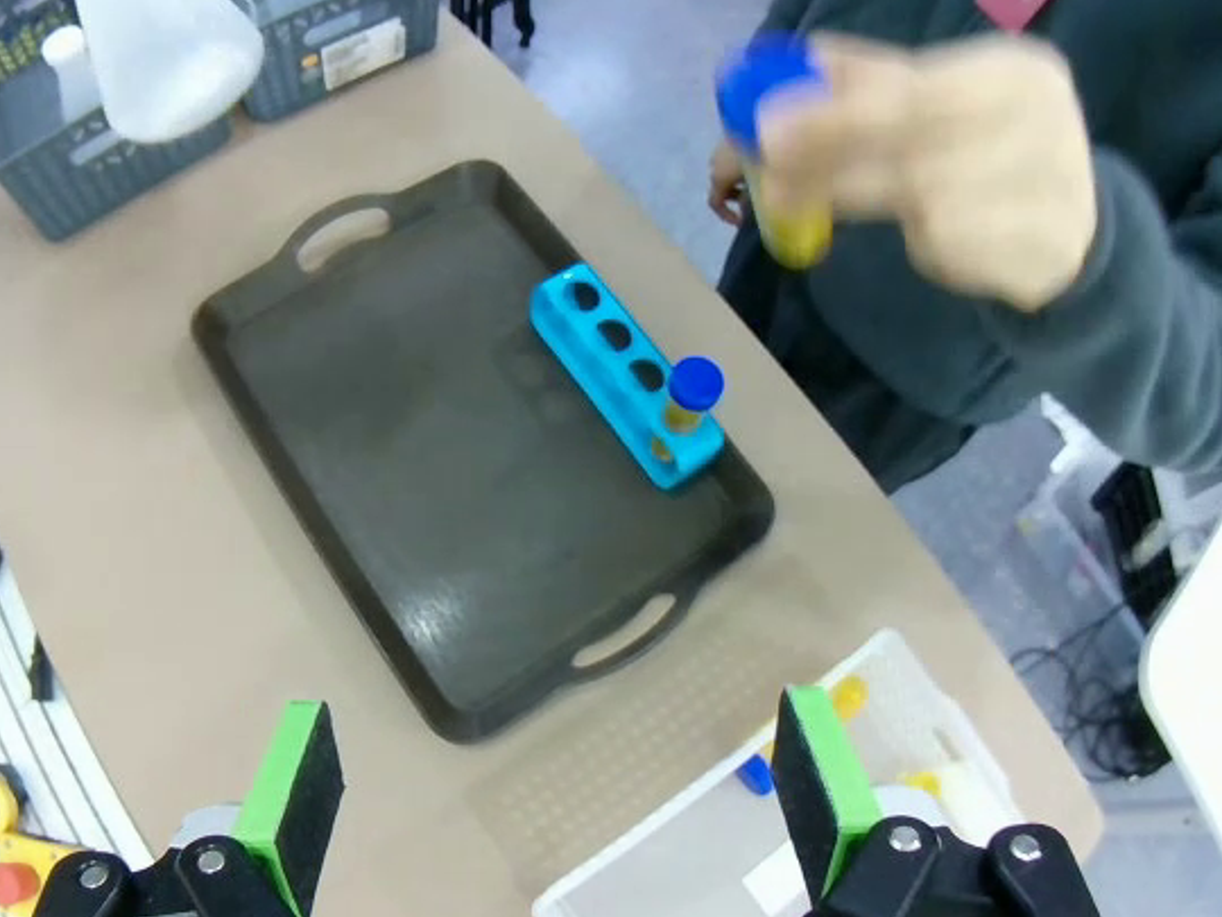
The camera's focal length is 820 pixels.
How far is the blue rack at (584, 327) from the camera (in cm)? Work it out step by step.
Real size ≈ 17.1 cm
Opposite edges: (550, 279), (697, 469)
Apparent size = sqrt((697 - 550)^2 + (469 - 279)^2) = 240 px
Depth = focal length * real size / apparent size = 820 * 17.1 / 240 = 58.4 cm
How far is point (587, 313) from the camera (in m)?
0.569
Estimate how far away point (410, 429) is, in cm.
59.5
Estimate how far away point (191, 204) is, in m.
0.656
